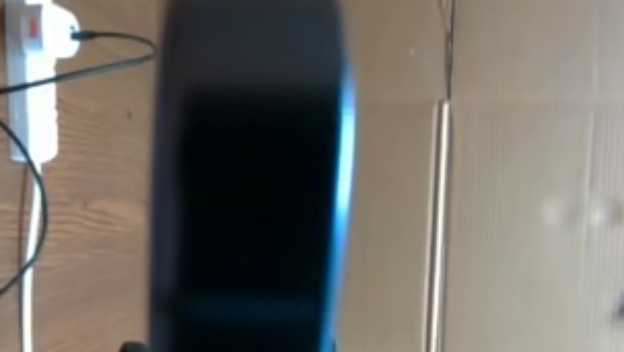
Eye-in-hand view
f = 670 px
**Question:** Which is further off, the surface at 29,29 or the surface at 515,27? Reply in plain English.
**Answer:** For the surface at 29,29 versus the surface at 515,27, the deeper object is the surface at 515,27.

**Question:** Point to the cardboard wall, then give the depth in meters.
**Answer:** 513,159, 1.034 metres

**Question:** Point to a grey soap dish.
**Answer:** I don't see any grey soap dish in this image.

